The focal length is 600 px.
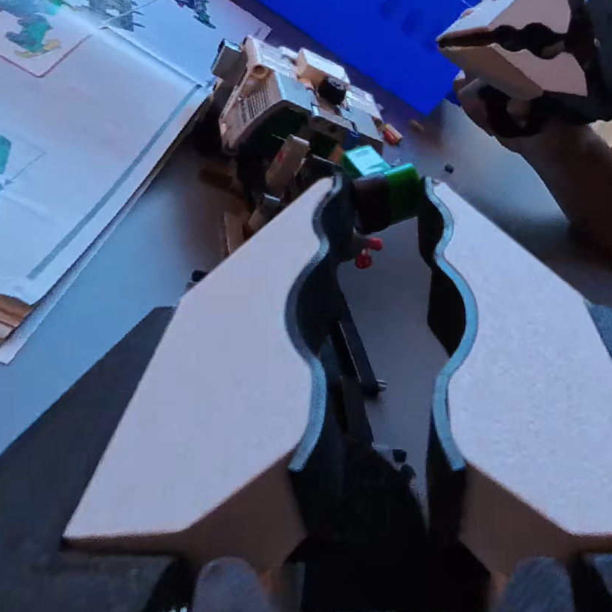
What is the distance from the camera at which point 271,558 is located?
0.08 metres

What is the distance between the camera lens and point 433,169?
45.5cm

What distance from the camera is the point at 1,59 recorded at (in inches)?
10.10

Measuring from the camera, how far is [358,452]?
0.696ft

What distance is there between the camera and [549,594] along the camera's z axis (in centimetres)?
5.8

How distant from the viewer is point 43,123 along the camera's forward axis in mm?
251

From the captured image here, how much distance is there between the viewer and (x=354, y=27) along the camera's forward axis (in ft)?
1.64

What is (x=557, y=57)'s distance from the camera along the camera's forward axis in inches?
12.26
